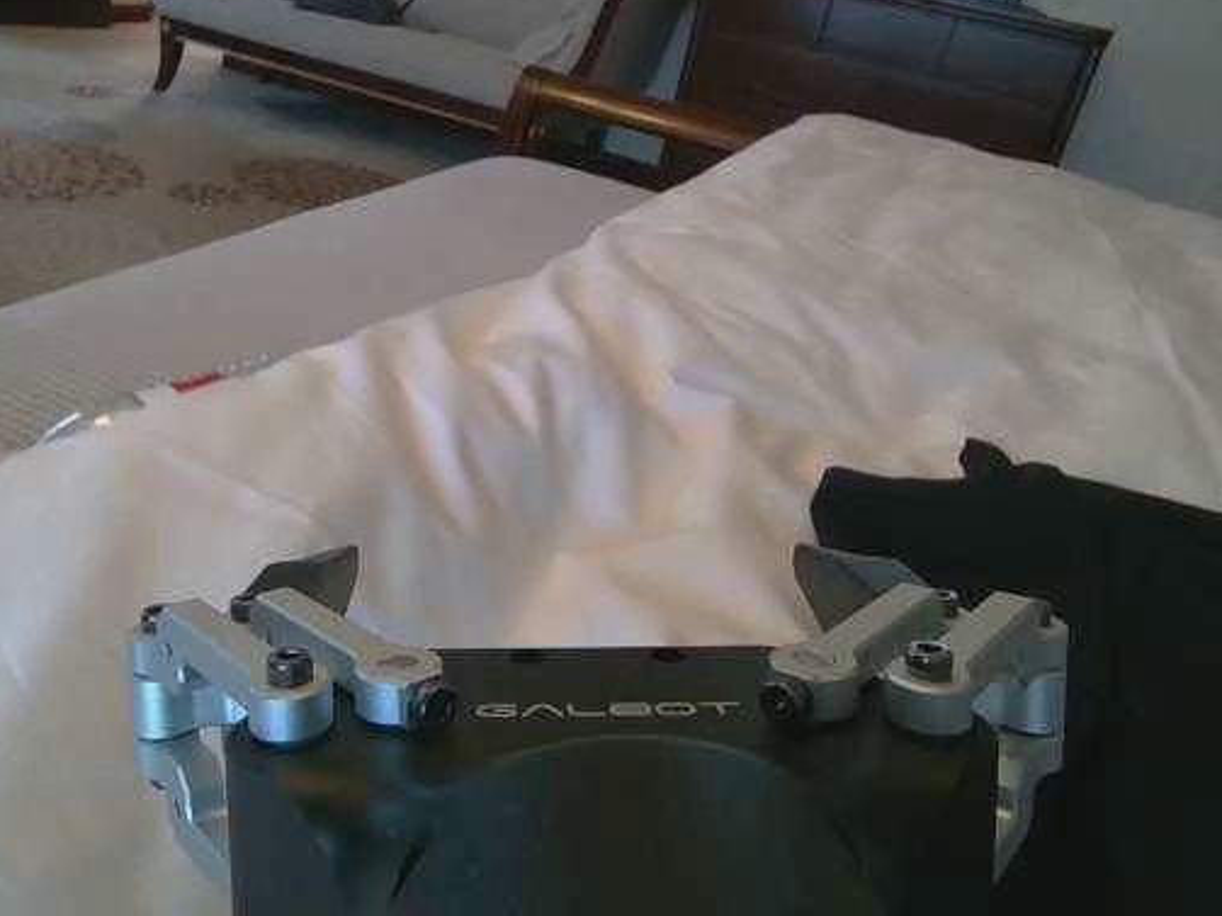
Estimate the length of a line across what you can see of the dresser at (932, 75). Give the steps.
Physical span ≈ 107.5 cm
Endpoints: (697, 28), (1080, 105)
Apparent span = √((1080 - 697)² + (105 - 28)²) = 391 px
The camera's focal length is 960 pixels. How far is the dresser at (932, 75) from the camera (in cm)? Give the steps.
Distance = focal length × physical span / apparent span = 960 × 107.5 / 391 = 263.9 cm
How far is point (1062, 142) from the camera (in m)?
2.62
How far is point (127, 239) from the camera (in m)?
2.10
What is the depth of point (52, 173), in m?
2.38
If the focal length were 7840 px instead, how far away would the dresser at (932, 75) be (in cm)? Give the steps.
Distance = focal length × physical span / apparent span = 7840 × 107.5 / 391 = 2155.5 cm
